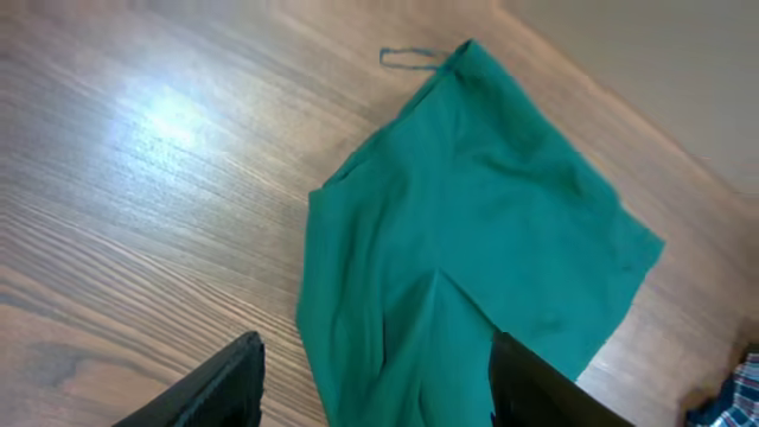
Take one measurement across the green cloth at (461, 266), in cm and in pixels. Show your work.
Physical span ~ 47.0 cm
Edge pixels: (323, 404), (577, 153)
Span in pixels = sqrt((577 - 323)**2 + (404 - 153)**2) = 357 px
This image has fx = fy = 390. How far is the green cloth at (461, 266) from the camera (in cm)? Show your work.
Depth = focal length * physical span / span in pixels = 390 * 47.0 / 357 = 51.3 cm
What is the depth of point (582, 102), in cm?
57.4
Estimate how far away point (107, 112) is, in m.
0.40
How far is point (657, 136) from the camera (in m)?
0.61
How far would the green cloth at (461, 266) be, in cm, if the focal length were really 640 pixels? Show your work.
Depth = focal length * physical span / span in pixels = 640 * 47.0 / 357 = 84.3 cm
